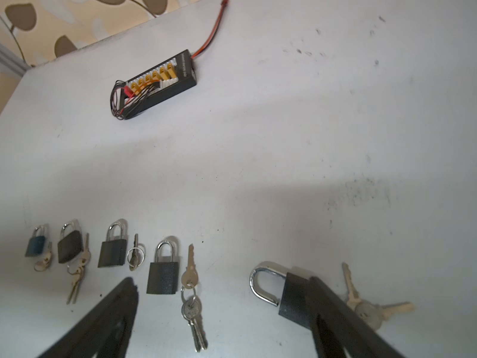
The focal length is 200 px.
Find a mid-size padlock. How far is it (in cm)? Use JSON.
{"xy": [70, 244], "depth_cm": 26.8}
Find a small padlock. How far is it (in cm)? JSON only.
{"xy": [36, 241], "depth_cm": 29.7}
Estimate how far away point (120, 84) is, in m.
0.357
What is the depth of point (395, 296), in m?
0.150
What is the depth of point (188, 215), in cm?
23.6
